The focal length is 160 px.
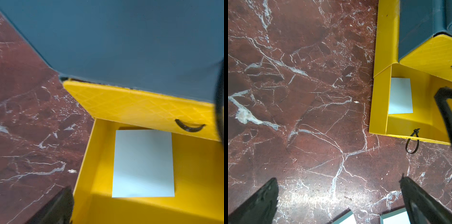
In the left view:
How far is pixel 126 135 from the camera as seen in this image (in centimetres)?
22.5

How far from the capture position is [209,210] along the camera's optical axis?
0.620ft

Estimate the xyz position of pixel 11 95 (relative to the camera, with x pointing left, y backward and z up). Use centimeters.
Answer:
(15.3, -29.9, 2.7)

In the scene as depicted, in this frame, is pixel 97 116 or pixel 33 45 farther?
pixel 97 116

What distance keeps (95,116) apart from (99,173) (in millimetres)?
94

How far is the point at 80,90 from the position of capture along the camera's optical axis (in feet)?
0.382

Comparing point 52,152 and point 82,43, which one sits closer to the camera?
point 82,43

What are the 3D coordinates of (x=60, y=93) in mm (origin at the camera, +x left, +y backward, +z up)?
(78, -284, 28)

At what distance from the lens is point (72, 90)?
118mm

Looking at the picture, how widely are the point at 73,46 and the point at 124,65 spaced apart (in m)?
0.024

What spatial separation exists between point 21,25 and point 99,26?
0.035 metres

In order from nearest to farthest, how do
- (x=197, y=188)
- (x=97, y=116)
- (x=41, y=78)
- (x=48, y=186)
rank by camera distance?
(x=97, y=116) → (x=197, y=188) → (x=48, y=186) → (x=41, y=78)

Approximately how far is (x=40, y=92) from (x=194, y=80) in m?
0.266

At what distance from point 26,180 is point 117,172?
0.123 meters

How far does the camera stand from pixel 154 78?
0.081 m

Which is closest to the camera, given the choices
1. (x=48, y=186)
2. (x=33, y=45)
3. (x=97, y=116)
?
(x=33, y=45)

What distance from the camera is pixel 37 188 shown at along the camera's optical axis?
0.244 meters

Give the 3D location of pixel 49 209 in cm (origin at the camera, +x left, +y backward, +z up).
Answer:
(2.7, -8.6, -4.2)

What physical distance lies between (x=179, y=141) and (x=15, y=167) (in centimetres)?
22.7

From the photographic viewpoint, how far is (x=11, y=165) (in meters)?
0.260

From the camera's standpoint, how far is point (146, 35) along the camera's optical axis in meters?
0.058

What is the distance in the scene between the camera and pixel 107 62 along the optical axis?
0.267 ft
